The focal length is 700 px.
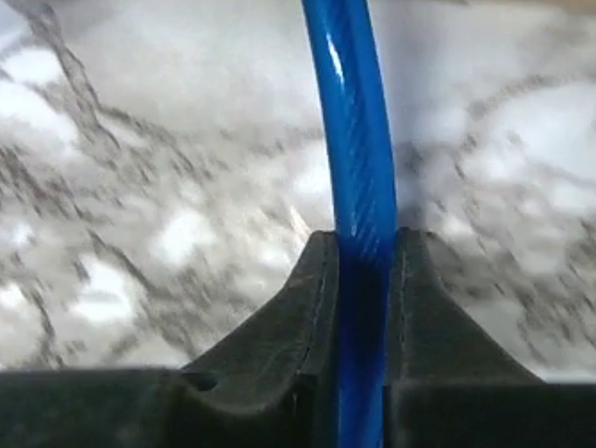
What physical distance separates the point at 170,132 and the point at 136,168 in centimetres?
1.2

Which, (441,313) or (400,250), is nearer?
(441,313)

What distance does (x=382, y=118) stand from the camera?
0.14m

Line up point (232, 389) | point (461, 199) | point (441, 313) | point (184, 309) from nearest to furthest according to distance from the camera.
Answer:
point (232, 389), point (441, 313), point (461, 199), point (184, 309)

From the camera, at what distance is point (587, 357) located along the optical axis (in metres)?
0.14

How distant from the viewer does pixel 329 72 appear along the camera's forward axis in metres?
0.14

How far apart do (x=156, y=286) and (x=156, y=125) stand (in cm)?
3.8

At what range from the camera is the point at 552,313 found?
0.470 feet

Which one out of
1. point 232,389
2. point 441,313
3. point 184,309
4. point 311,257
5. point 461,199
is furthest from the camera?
point 184,309

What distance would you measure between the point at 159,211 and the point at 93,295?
0.03 meters

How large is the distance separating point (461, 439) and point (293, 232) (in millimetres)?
131

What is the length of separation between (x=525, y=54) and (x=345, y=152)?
0.155ft

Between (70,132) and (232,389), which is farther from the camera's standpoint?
(70,132)

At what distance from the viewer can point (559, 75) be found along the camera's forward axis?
14.4 centimetres

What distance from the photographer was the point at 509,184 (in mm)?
147

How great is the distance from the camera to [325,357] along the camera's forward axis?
0.09 meters

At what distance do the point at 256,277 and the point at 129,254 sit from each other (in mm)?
33

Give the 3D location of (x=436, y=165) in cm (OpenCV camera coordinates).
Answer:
(3.1, -1.3, 15.2)

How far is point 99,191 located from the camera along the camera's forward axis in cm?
18.0

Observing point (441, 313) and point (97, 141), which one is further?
point (97, 141)

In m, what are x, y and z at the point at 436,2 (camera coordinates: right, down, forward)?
(0.031, -0.050, 0.153)

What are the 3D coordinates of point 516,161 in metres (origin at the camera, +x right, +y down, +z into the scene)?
(0.047, -0.013, 0.146)

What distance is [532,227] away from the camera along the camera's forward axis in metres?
0.14
